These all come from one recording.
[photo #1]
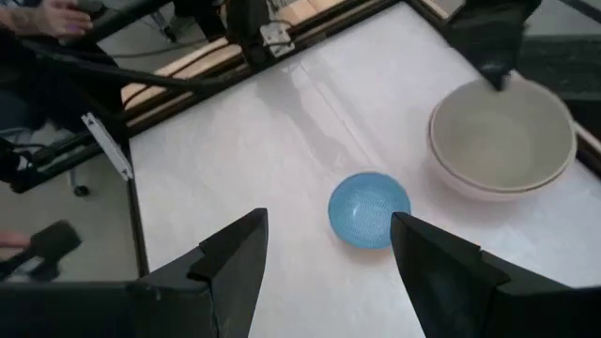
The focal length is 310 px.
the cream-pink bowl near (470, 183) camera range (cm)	41.4
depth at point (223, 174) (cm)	62.9
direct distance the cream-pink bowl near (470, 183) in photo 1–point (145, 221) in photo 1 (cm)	59.9
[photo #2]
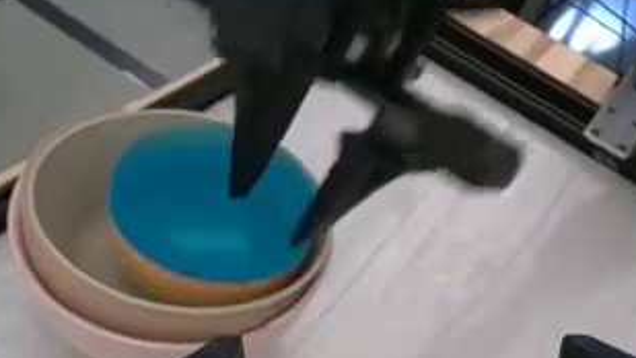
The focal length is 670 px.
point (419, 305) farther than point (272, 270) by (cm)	13.8
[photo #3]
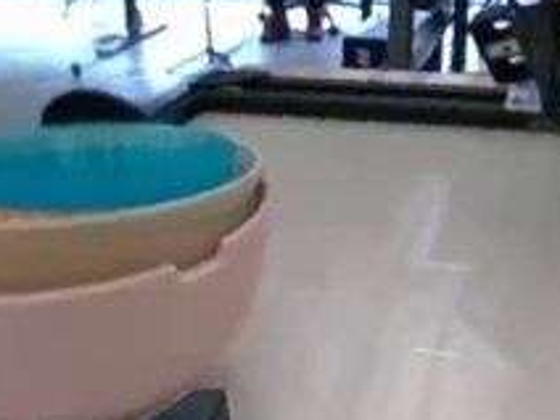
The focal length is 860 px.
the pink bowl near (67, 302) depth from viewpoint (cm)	30.0
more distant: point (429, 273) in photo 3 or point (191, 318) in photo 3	point (429, 273) in photo 3
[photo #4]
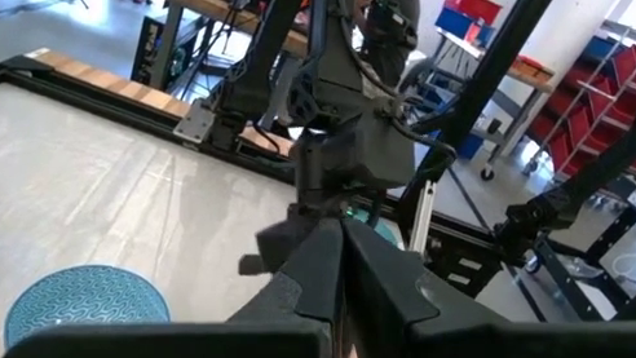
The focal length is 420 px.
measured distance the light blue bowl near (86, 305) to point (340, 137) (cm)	26.5
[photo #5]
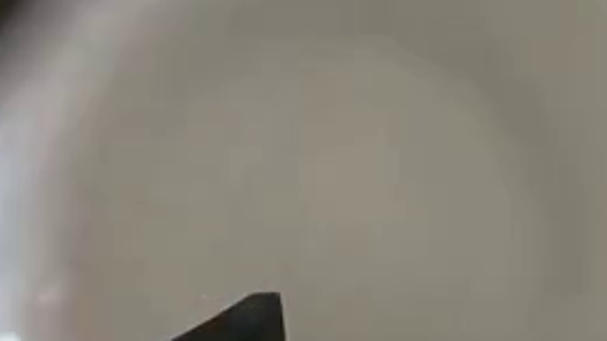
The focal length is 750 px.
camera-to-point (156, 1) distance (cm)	27.0
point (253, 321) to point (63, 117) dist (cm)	18.2
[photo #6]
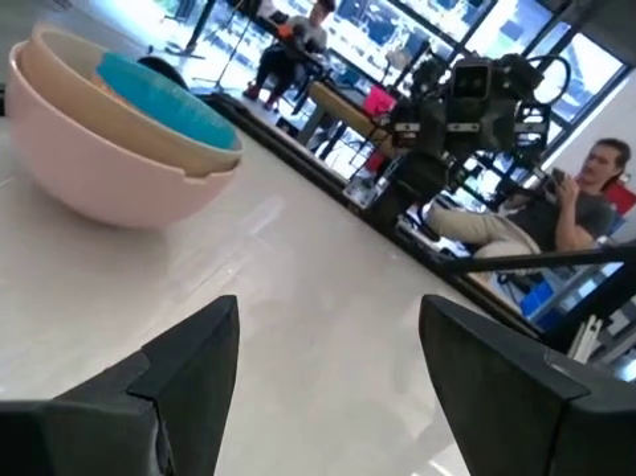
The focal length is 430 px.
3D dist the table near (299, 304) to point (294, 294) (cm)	1.5
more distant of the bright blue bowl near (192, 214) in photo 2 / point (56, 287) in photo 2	bright blue bowl near (192, 214) in photo 2
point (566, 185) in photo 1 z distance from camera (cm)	46.6
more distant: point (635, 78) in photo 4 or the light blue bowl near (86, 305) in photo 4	point (635, 78) in photo 4
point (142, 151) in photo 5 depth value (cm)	25.8
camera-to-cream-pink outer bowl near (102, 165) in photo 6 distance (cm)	26.8
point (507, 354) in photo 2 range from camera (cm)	48.9
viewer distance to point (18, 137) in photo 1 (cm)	139.9
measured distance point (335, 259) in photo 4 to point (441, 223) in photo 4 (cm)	85.6
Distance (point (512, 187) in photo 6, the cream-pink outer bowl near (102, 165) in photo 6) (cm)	233.0
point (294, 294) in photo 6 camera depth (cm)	43.7
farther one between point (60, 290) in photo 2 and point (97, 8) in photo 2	point (97, 8) in photo 2
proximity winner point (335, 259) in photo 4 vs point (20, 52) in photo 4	point (335, 259) in photo 4
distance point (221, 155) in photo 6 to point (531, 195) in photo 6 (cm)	219.6
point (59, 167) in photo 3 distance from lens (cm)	42.4
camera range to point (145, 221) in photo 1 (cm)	62.4
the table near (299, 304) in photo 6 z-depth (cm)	42.6
